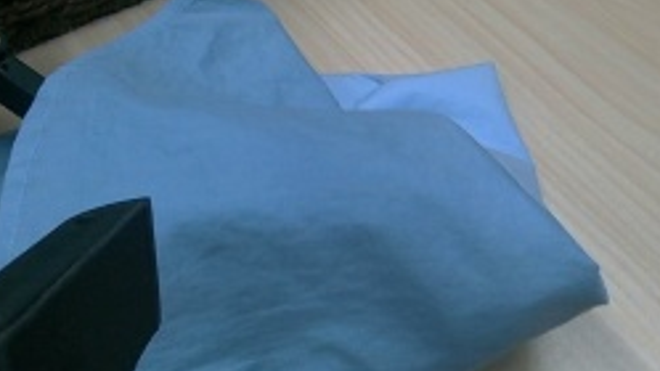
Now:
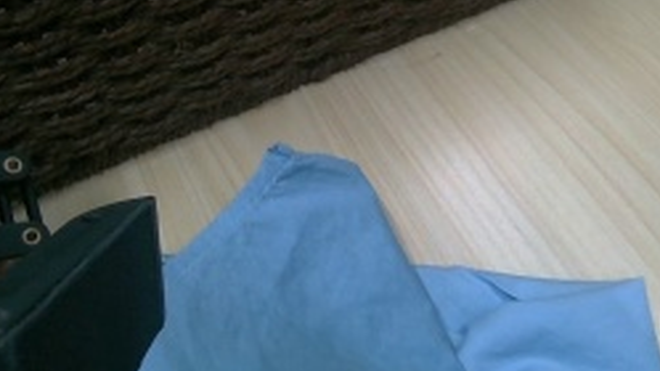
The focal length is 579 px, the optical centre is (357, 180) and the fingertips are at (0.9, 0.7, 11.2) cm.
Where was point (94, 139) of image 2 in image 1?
[36, 2]
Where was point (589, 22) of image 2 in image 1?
out of view
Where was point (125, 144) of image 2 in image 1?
[65, 12]
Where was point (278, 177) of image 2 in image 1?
out of view
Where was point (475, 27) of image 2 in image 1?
out of view
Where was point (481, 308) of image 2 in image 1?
[366, 92]
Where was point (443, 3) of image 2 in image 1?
out of view
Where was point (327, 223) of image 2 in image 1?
[238, 30]
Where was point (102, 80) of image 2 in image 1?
out of view
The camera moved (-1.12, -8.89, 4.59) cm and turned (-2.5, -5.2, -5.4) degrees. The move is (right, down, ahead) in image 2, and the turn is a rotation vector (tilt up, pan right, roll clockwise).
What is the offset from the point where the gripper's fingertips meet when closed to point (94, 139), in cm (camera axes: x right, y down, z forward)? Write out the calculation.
Match in image 1: (36, 2)
Lens distortion: small
With the camera's turn undone = (36, 2) rotated by (2.5, 5.2, 5.4) degrees = (116, -44)
Disparity in y = -44 - 139 = -183 px
Pixels from centre = -44 - 180 = -224 px
Depth = (focal length * move down - pixels from centre * move ahead) / disparity = (579 * (-8.89) - (-224) * 4.59) / (-183) = (-5147.31 - (-1028.16)) / (-183) = -4119.15 / (-183) = 22.5 cm
Right of the camera = (x - centre x) * depth / focal length = (94 - 357) * 22.5 / 579 = -10.2 cm
Down from the camera = (y - centre y) * depth / focal length = (139 - 180) * 22.5 / 579 = -1.6 cm
Offset = (right, down, depth) - fingertips = (-10.2, -1.6, 22.5) - (0.9, 0.7, 11.2) = (-11.1, -2.3, 11.3) cm
Between the fingers? no
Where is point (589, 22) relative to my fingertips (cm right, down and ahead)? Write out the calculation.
Match in image 1: out of view, so can't triangulate
Estimated depth: about 28.7 cm
Right of the camera = (x - centre x) * depth / focal length = (589 - 357) * 28.7 / 579 = 11.5 cm
Down from the camera = (y - centre y) * depth / focal length = (22 - 180) * 28.7 / 579 = -7.8 cm
Offset = (right, down, depth) - fingertips = (11.5, -7.8, 28.7) - (0.9, 0.7, 11.2) = (10.6, -8.5, 17.5) cm
Between the fingers? no
